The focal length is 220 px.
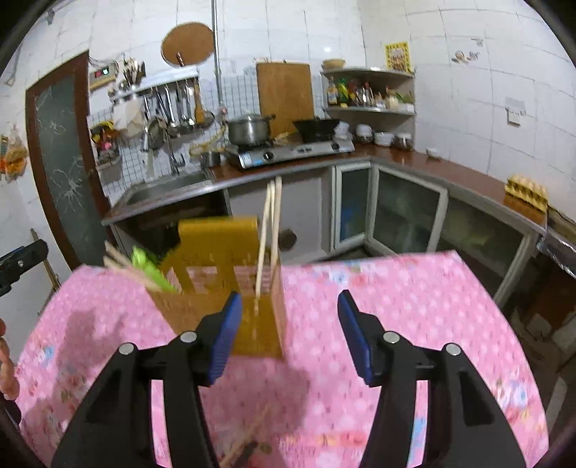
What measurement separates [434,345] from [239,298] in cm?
29.5

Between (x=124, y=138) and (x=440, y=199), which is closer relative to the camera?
(x=440, y=199)

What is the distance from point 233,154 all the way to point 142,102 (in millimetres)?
692

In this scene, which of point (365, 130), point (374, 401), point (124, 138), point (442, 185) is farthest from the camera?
point (365, 130)

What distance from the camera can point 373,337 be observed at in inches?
3.06

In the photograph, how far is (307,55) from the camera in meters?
1.284

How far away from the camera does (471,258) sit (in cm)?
83.5

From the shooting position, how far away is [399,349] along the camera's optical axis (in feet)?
0.218

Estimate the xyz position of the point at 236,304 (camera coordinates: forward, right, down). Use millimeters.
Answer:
(110, -27, 35)

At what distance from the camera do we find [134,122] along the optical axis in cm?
92.6

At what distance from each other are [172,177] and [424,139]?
1793 millimetres

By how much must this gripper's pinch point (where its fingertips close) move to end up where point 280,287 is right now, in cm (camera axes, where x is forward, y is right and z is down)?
(13.6, -1.0, 2.5)

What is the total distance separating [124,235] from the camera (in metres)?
0.868

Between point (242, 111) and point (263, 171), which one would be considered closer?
point (263, 171)

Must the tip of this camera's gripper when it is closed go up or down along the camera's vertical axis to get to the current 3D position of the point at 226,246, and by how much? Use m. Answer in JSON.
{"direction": "up", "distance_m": 0.024}

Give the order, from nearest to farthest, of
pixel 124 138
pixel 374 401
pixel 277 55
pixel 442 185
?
pixel 374 401 < pixel 442 185 < pixel 124 138 < pixel 277 55

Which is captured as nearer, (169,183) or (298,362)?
(298,362)

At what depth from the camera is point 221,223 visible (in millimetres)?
254

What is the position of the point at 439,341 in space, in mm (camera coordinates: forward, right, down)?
(243, 222, 153)

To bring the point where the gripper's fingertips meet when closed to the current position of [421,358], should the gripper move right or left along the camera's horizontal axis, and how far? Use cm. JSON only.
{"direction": "right", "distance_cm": 5.0}

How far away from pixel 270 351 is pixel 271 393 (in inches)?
2.20

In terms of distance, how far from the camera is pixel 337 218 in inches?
53.29

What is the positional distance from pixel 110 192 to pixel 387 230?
1.906 meters

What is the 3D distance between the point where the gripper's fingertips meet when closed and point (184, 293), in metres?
0.132

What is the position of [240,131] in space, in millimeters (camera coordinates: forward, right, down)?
(1078, -256, -563)

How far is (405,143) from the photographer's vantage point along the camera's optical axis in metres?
1.413

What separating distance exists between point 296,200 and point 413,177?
2.178 ft
